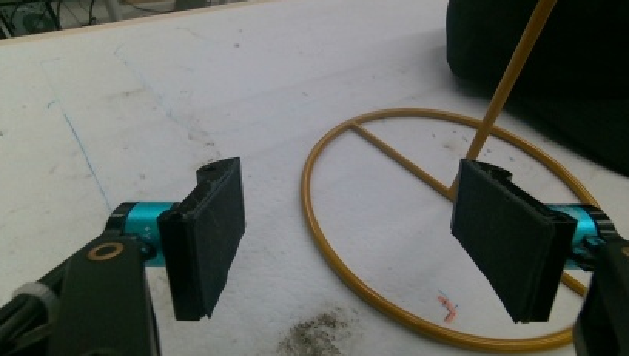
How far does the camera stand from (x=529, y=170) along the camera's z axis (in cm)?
20.4

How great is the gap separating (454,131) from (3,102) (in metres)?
0.30

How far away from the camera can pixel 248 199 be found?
17.3 cm

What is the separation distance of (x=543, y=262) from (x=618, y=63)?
24.4cm

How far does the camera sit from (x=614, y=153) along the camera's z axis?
21.3cm

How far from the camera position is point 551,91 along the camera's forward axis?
25.0cm

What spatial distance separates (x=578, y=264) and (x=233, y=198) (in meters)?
0.09

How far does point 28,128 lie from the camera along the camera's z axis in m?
0.20

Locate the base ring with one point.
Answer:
(355, 282)

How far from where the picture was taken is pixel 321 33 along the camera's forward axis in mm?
345

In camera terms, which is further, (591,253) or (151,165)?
(151,165)

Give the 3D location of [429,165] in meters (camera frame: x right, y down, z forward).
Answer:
(0.070, -0.007, 0.202)

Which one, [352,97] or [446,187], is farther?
[352,97]

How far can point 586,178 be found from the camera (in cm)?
20.2

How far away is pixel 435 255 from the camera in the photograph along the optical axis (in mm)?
155

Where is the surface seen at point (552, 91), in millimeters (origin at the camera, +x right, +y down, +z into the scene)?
(182, -66, 250)

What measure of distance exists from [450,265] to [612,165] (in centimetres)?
15.1

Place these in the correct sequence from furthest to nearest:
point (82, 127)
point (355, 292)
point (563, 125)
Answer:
point (563, 125)
point (82, 127)
point (355, 292)
